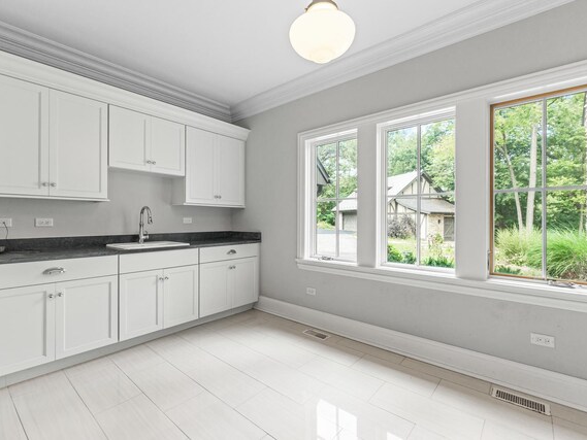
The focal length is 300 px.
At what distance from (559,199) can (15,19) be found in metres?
4.26

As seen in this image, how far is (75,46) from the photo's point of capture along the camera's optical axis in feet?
8.82

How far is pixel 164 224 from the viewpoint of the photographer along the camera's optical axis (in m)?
3.59

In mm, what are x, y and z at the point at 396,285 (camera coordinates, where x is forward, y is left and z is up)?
(2698, -942, -602)

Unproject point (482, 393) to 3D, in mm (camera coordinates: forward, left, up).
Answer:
(2033, -1301, -1193)

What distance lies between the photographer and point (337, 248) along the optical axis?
10.8ft

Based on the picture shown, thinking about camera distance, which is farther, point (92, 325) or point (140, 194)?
point (140, 194)

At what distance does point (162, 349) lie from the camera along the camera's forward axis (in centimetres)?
273

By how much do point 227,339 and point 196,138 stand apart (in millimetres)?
2265

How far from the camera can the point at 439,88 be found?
8.08ft

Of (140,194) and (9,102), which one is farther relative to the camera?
(140,194)

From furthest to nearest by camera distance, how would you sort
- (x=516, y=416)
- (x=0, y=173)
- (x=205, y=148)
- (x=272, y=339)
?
(x=205, y=148) > (x=272, y=339) > (x=0, y=173) > (x=516, y=416)

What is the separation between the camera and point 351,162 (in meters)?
3.17

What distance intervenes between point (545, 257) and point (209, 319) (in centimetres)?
321

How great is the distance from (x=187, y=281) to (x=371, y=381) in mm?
2009

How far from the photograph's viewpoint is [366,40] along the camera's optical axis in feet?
8.48

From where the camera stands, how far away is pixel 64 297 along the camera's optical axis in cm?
230

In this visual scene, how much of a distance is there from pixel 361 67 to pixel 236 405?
120 inches

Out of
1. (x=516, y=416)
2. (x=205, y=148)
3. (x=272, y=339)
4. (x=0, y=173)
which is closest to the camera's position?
(x=516, y=416)

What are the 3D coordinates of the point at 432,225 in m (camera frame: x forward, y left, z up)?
(2.60, -1.23, -0.05)

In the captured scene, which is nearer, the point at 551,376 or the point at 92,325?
the point at 551,376

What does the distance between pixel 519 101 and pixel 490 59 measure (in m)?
0.38

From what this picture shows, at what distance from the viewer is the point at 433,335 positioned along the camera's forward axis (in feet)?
8.11
